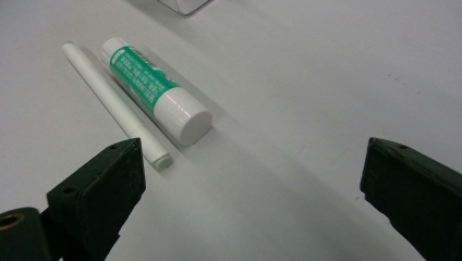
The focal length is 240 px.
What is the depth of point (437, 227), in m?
0.062
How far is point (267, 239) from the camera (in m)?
0.121
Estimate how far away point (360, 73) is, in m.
0.161
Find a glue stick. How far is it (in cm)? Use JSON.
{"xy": [163, 100], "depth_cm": 13.8}
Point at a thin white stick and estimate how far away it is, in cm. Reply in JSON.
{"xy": [156, 154], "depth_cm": 13.8}
